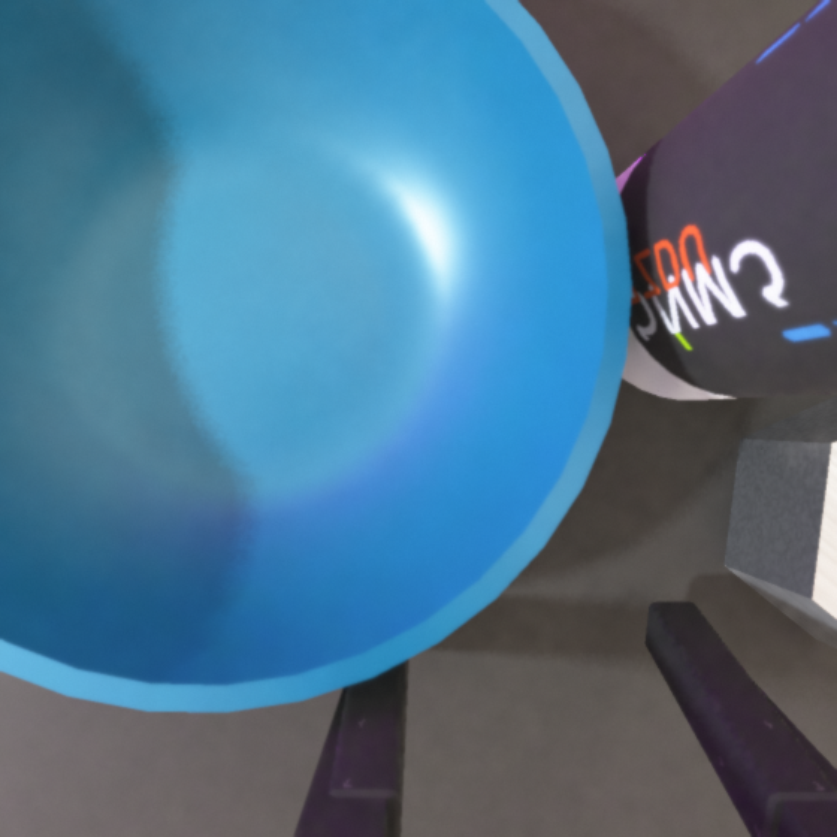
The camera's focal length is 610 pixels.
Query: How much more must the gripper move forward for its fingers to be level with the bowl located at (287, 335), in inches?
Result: 0.3 in
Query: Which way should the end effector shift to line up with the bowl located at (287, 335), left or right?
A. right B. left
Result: B
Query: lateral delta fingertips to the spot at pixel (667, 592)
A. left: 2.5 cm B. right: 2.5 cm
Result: B
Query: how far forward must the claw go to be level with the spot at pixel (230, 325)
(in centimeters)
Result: 0.7 cm
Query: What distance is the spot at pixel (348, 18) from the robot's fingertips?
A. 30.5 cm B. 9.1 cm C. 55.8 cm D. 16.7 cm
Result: B
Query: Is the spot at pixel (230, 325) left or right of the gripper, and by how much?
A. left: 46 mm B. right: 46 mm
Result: A
